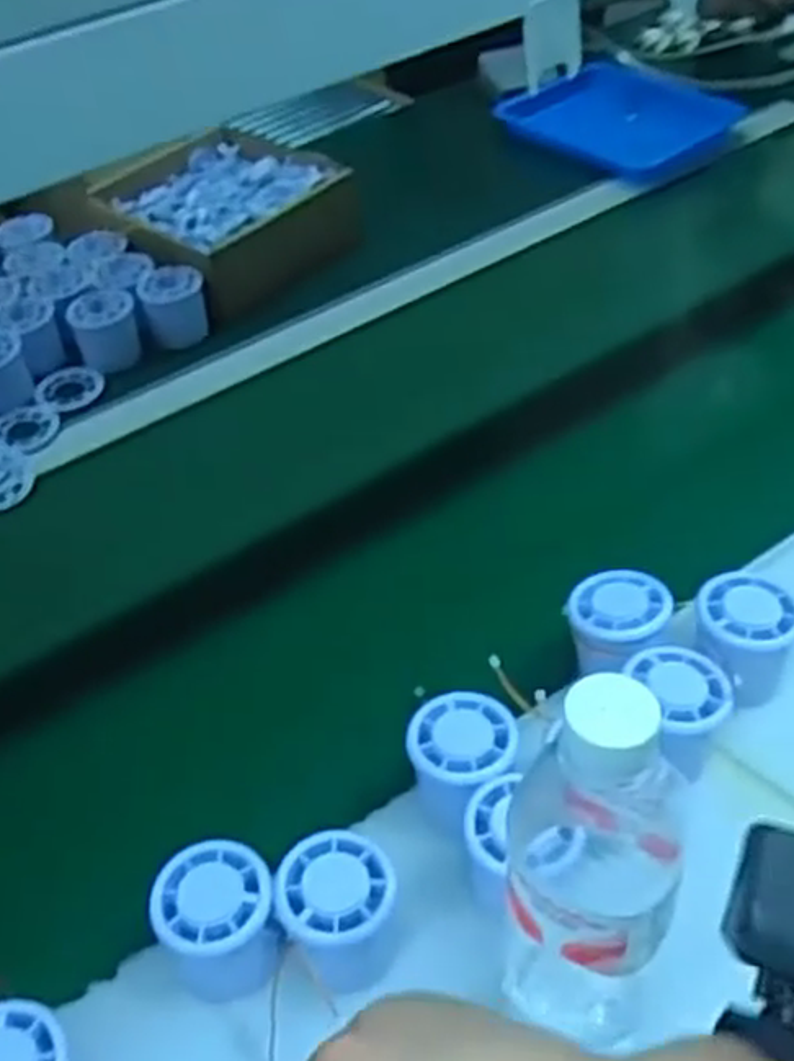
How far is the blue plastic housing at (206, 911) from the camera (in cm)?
53.1
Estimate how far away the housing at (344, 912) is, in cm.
52.9
